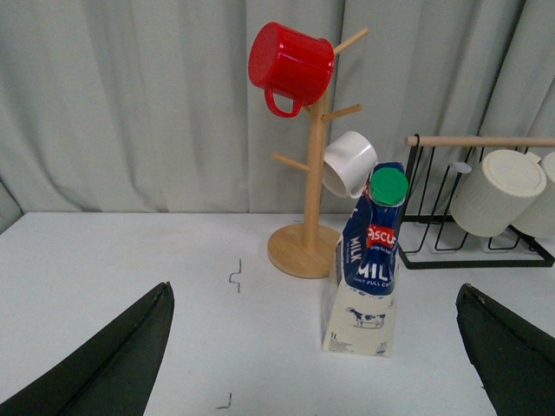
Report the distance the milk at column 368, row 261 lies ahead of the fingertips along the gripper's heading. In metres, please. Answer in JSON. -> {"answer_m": 0.154}
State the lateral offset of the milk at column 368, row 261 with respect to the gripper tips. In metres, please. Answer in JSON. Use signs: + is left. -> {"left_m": -0.068}
